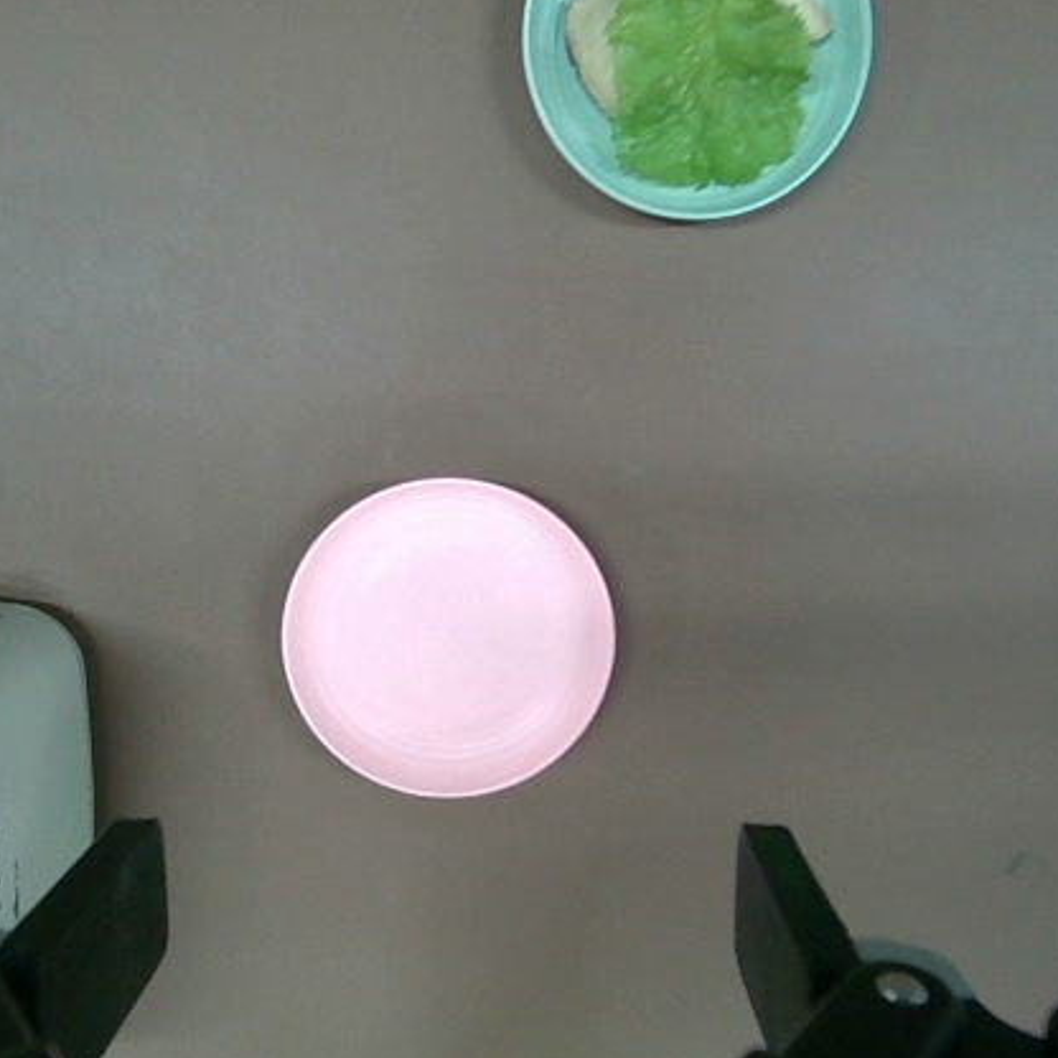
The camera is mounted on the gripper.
[request] Which way, up or down in the image, would the pink plate at (x=448, y=626) have to slide to end up at the blue plate at (x=563, y=100)?
[reply] up
[request] Is the width of the pink plate at (x=448, y=626) greater than 100 millimetres? (Y/N)
[reply] Y
